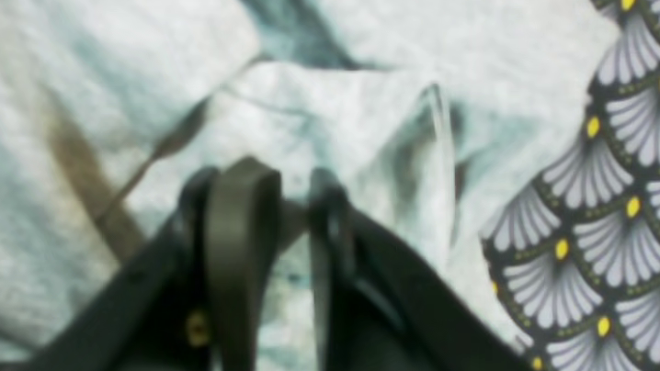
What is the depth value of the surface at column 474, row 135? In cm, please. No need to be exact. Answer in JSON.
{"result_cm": 13}
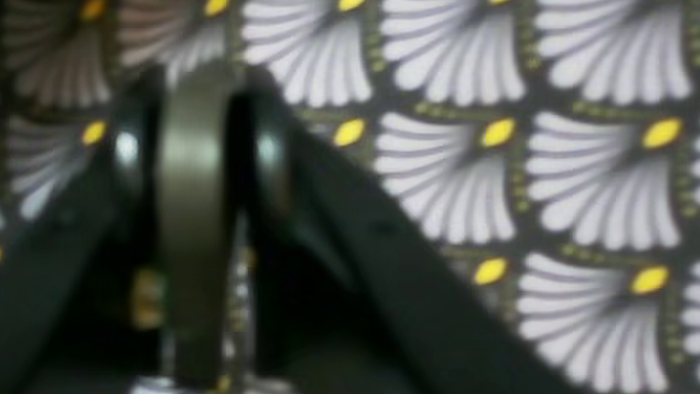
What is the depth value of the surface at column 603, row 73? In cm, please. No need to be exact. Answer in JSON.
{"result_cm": 14}
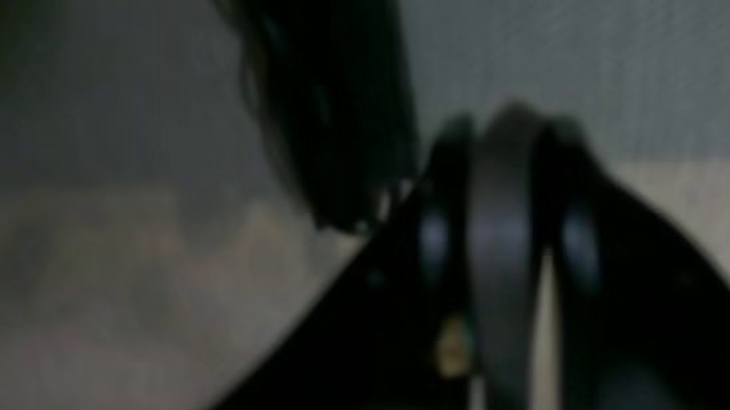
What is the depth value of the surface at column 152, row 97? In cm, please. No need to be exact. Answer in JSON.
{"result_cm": 70}
